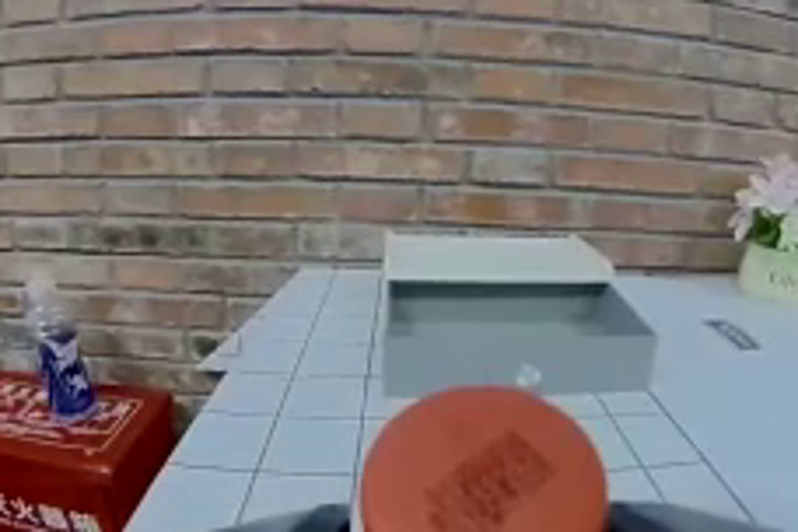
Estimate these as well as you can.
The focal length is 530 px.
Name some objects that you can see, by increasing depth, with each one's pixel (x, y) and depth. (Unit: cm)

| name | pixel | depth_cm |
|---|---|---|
| gray storage box | [547, 337] | 55.8 |
| plastic bottle | [68, 386] | 66.2 |

